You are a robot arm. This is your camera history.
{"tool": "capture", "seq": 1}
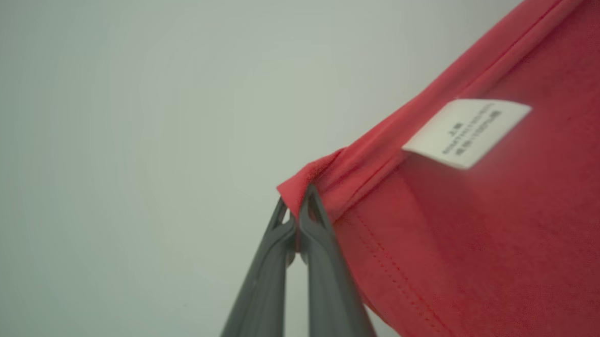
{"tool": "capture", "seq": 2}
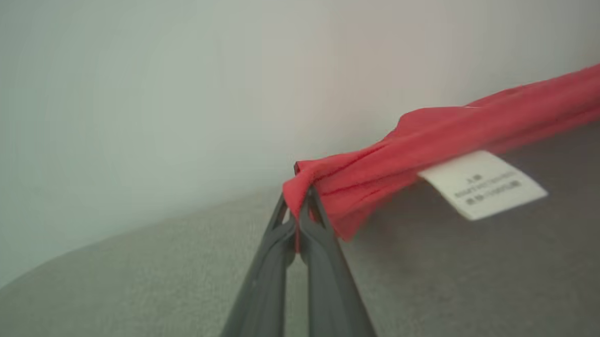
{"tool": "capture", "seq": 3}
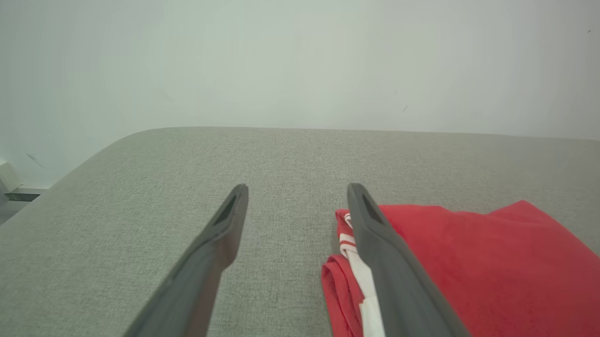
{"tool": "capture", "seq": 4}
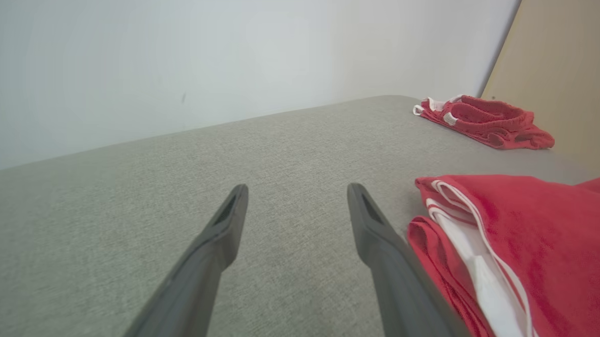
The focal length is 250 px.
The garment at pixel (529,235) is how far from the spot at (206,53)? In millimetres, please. Best guess: 532 millimeters.
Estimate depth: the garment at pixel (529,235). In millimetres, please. Approximately 169 millimeters.
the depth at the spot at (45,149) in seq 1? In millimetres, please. Close to 361 millimeters.
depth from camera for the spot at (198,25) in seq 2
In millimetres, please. That's 322 millimeters.
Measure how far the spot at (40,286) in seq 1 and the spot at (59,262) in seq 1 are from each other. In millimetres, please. ~56 millimeters
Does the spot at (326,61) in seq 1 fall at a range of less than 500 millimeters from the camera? Yep.
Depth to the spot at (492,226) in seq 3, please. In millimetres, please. Approximately 186 millimeters.
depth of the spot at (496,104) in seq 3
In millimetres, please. I'd say 624 millimeters.
